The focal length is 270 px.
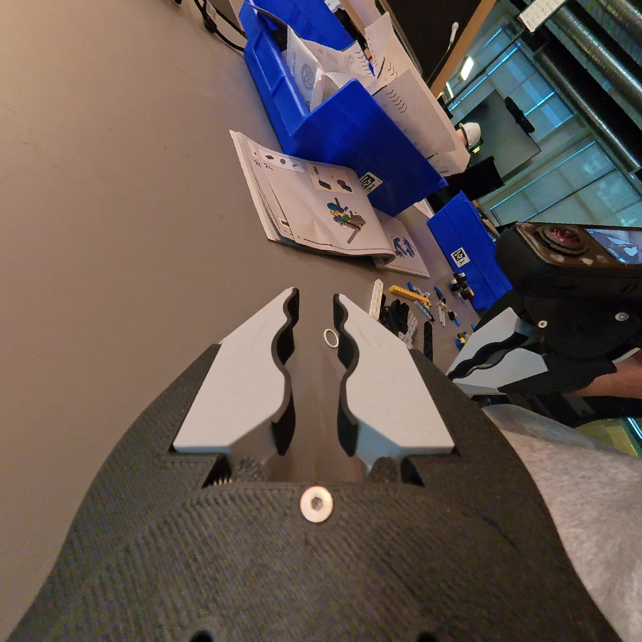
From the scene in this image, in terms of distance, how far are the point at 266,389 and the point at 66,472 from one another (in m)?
0.08

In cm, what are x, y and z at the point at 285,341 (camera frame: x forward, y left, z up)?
(9.8, 1.3, -0.8)

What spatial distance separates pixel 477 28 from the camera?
0.47 metres

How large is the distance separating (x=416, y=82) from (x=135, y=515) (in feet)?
1.19

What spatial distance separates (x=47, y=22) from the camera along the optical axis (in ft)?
0.54

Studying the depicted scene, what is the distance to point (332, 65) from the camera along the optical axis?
1.033 feet

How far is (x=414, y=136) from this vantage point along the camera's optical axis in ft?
1.08

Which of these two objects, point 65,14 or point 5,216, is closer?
point 5,216

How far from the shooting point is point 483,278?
633 mm

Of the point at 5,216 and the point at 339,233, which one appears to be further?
the point at 339,233

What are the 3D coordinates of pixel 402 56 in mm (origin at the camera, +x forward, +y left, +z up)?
(275, -83, 270)

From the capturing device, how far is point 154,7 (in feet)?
0.84

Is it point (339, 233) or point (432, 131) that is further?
point (432, 131)

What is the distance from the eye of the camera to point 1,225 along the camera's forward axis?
108mm

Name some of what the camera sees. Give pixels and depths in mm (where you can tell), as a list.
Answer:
- small white ring (330, 337)
- open instruction booklet (312, 208): 285 mm

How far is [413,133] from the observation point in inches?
12.86

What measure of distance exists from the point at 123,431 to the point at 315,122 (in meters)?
0.30

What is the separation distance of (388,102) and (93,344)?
337 millimetres
